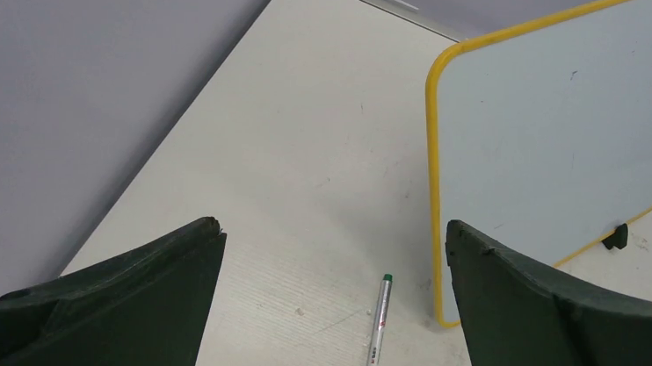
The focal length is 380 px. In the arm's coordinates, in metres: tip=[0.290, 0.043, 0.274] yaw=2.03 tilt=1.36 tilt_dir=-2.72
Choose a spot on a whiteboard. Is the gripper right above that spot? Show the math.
Whiteboard: pixel (554, 143)
Spot straight below the gripper: (295, 317)
Error right in the picture: about 0.202 m
Error up in the picture: about 0.125 m
Picture right, in the arm's axes = (cos(yaw), sin(yaw)) = (cos(2.03), sin(2.03)) = (-0.443, 0.896)
Picture up, in the arm's axes = (-sin(yaw), cos(yaw)) = (-0.896, -0.443)
Move = error right * picture right + error up * picture up = 0.202 * (-0.443, 0.896) + 0.125 * (-0.896, -0.443) = (-0.201, 0.126) m
Goal = tip + move = (0.290, 0.043) + (-0.201, 0.126) = (0.089, 0.169) m
Length of the move = sqrt((-0.201)^2 + 0.126^2) = 0.237 m
Lined up (within 0.02 m)? 0.237 >= 0.02, so no
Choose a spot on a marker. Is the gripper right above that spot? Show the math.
Marker: pixel (378, 332)
Spot straight below the gripper: (295, 317)
Error right in the picture: about 0.084 m
Error up in the picture: about -0.013 m
Picture right, in the arm's axes = (cos(yaw), sin(yaw)) = (cos(2.03), sin(2.03)) = (-0.443, 0.896)
Picture up, in the arm's axes = (-sin(yaw), cos(yaw)) = (-0.896, -0.443)
Move = error right * picture right + error up * picture up = 0.084 * (-0.443, 0.896) + (-0.013) * (-0.896, -0.443) = (-0.026, 0.081) m
Goal = tip + move = (0.290, 0.043) + (-0.026, 0.081) = (0.264, 0.124) m
Length of the move = sqrt((-0.026)^2 + 0.081^2) = 0.085 m
Lined up (within 0.02 m)? 0.085 >= 0.02, so no
